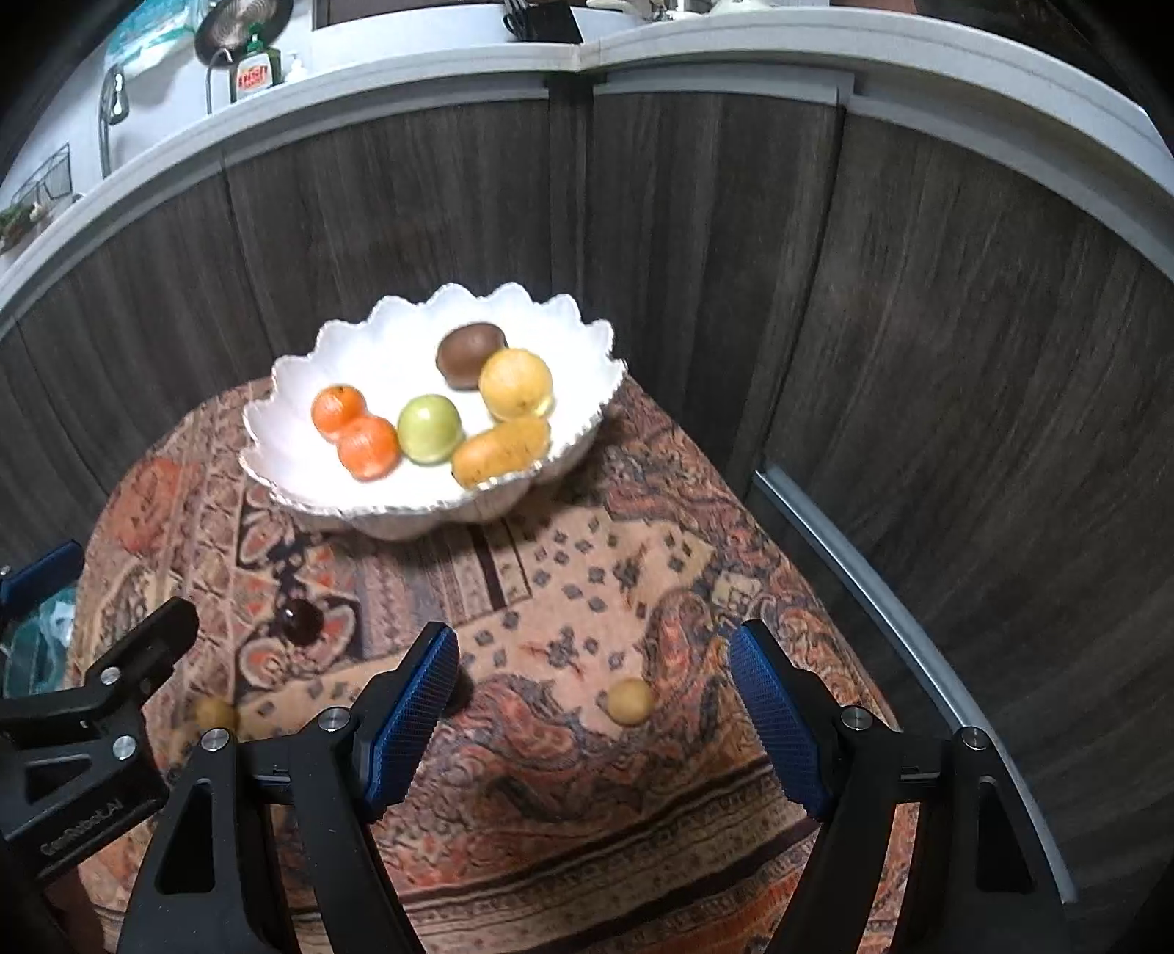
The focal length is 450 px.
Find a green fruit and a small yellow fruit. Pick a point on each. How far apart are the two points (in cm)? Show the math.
Green fruit: at (430, 432), depth ≈ 28.6 cm
Small yellow fruit: at (515, 382), depth ≈ 30.1 cm
Difference across the image ≈ 6.6 cm
Depth difference = 30.1 − 28.6 = 1.5 cm
Distance = √(difference across the image² + depth difference²) = √(6.6² + 1.5²) = 6.8 cm
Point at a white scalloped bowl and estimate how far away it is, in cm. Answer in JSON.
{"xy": [385, 356], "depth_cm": 36.8}
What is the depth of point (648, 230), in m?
0.409
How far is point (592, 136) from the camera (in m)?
0.422
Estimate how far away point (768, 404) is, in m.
0.360
